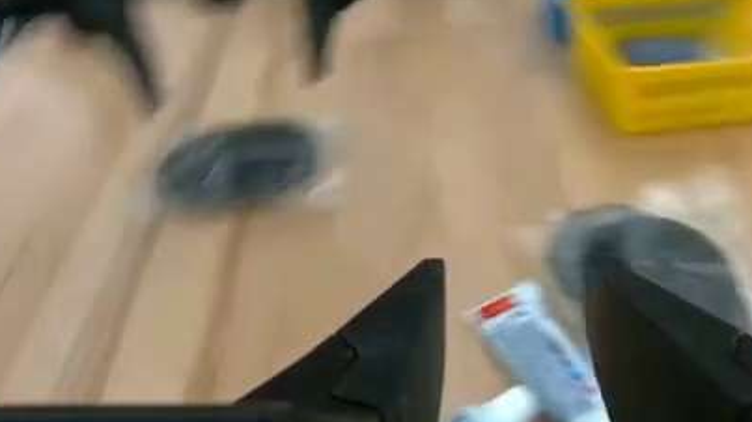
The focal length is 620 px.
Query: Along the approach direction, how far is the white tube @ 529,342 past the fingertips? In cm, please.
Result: 12.2 centimeters
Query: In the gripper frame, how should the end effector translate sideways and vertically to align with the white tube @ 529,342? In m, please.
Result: right by 0.021 meters and down by 0.099 meters
